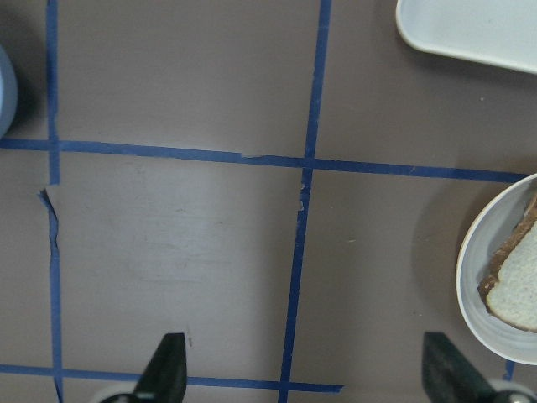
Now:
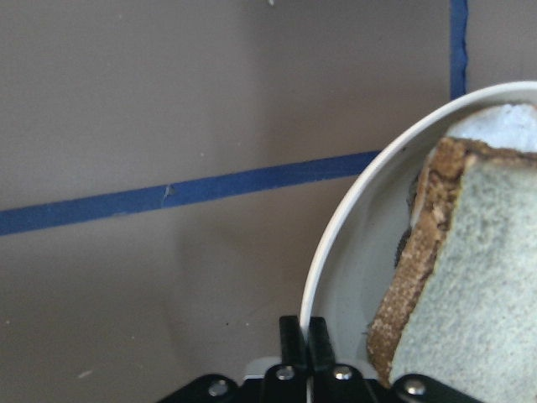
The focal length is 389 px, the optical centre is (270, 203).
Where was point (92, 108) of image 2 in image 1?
[401, 137]
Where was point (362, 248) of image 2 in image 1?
[494, 222]
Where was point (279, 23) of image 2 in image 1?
[484, 118]
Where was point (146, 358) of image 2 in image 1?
[383, 246]
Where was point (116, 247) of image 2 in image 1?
[390, 194]
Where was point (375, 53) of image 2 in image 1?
[521, 138]
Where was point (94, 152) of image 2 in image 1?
[396, 154]
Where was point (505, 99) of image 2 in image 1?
out of view
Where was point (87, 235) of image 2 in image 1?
[381, 186]
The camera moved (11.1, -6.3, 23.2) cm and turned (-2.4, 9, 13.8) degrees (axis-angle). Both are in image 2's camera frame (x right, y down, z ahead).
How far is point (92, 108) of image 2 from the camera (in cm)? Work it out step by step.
Same point in image 1: (401, 137)
Lens distortion: small
With the camera's turn undone = (401, 137) rotated by (2.4, -9, -13.8) degrees = (317, 101)
Disparity in x = 317 - 92 = 225 px
Pixels from centre = 317 - 270 = 47 px
Depth = (focal length * move right - pixels from centre * move ahead) / disparity = (389 * 11.1 - 47 * 23.2) / 225 = (4317.9 - 1090.4) / 225 = 3227.5 / 225 = 14.3 cm
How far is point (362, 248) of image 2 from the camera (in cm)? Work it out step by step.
Same point in image 1: (494, 222)
Lens distortion: small
With the camera's turn undone = (494, 222) rotated by (2.4, -9, -13.8) degrees = (416, 162)
Disparity in y = 162 - 248 = -86 px
Pixels from centre = 162 - 203 = -41 px
Depth = (focal length * move down - pixels from centre * move ahead) / disparity = (389 * (-6.3) - (-41) * 23.2) / (-86) = (-2450.7 - (-951.2)) / (-86) = -1499.5 / (-86) = 17.4 cm
